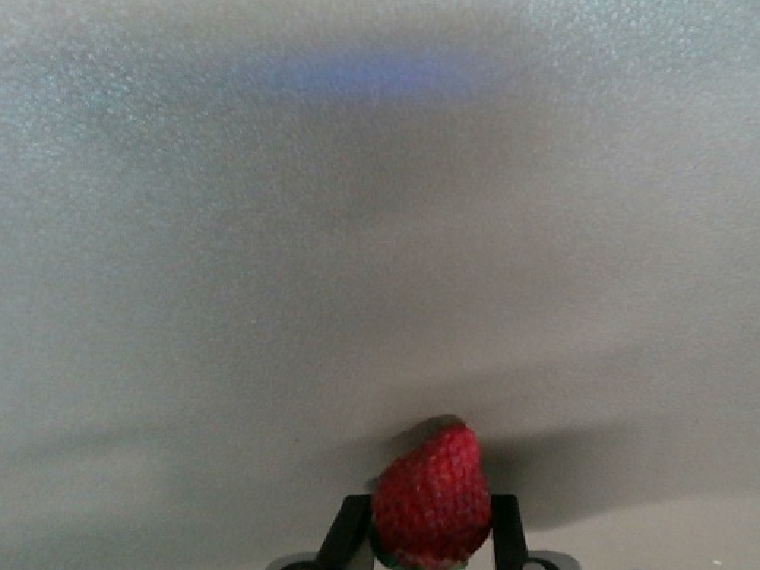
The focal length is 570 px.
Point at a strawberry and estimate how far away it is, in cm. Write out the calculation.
Pixel: (430, 497)
Edges: (372, 504), (490, 494)
Apparent size = √((490 − 372)² + (504 − 494)²) = 118 px
True size ≈ 3.0 cm
Distance from the camera = focal length × true size ÷ apparent size = 570 × 3.0 ÷ 118 = 14.5 cm
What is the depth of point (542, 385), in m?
0.143
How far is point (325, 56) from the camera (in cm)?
10.9
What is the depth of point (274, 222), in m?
0.124
